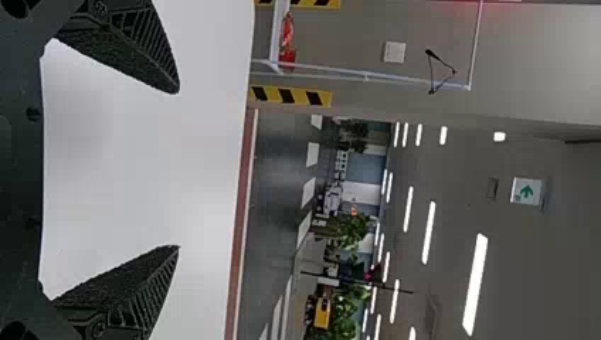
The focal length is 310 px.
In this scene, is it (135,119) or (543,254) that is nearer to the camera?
(135,119)

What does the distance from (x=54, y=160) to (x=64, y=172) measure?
12 millimetres

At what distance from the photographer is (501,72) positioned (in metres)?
1.833

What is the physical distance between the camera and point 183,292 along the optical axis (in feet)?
1.275

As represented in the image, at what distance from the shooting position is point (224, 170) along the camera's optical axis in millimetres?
456

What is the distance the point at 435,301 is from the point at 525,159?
3259mm

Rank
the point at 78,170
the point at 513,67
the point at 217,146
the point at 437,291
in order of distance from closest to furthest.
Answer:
the point at 78,170
the point at 217,146
the point at 513,67
the point at 437,291

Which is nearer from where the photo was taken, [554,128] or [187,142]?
[187,142]

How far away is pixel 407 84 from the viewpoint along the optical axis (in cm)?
193.5

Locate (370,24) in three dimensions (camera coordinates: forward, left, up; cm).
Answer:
(195.6, -44.8, 92.3)

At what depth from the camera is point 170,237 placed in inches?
13.58

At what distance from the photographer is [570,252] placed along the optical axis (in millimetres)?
2317

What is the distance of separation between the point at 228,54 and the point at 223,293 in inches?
14.94

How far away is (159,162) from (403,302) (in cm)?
811.6

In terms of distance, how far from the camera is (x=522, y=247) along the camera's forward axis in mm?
2935

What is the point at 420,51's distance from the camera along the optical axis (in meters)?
1.911

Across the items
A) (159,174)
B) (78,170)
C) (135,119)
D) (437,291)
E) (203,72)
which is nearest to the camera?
(78,170)

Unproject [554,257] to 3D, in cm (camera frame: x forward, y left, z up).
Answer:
(248.1, -207.6, -72.3)

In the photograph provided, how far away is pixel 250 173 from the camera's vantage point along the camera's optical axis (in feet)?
10.232

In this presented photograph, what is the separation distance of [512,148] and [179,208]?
3.935 metres

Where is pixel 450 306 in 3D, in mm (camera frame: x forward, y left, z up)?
(4590, -2250, -2083)

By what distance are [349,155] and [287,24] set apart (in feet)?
39.596

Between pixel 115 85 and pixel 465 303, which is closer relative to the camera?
pixel 115 85
